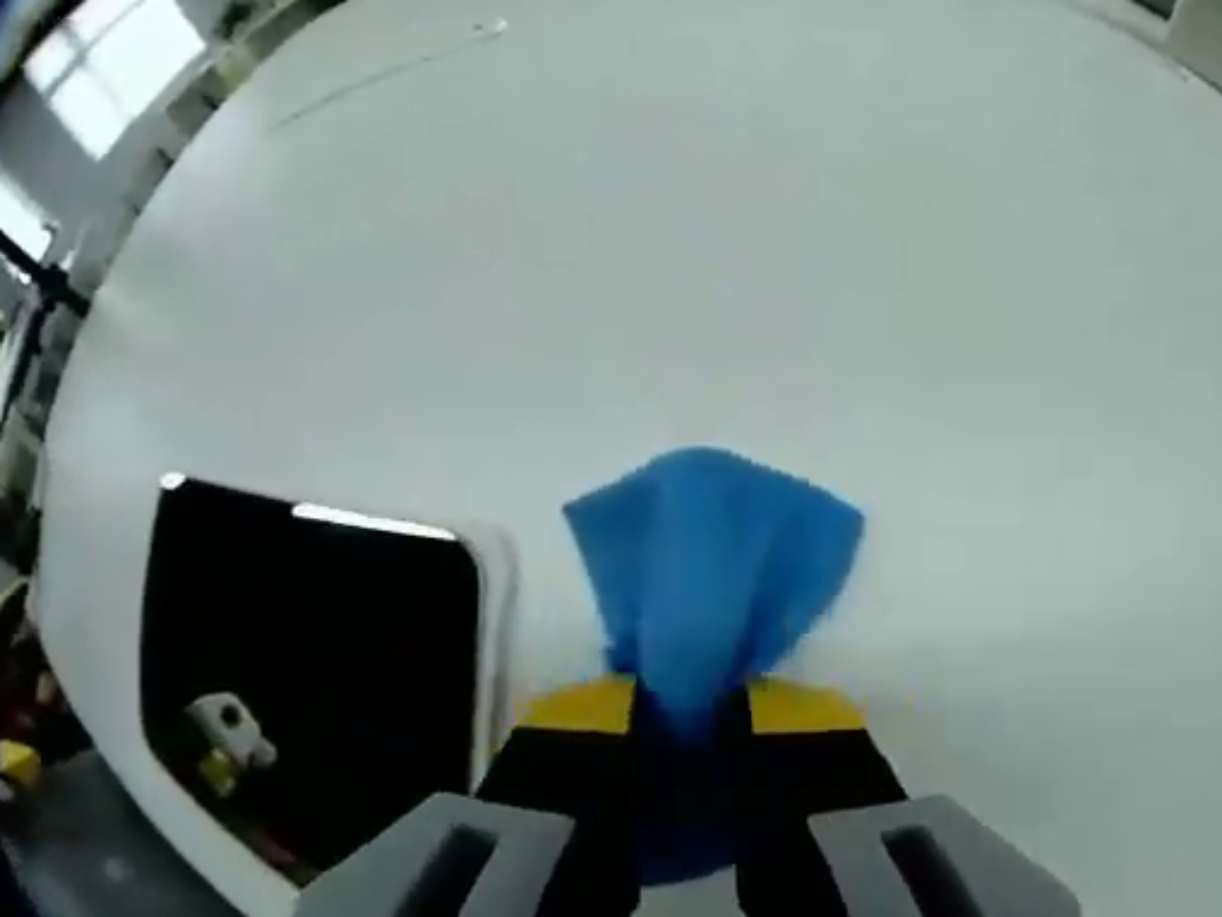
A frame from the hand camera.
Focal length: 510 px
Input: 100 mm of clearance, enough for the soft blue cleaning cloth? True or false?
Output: true
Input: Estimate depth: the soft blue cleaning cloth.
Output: Measured from the camera, the soft blue cleaning cloth is 101 mm away.
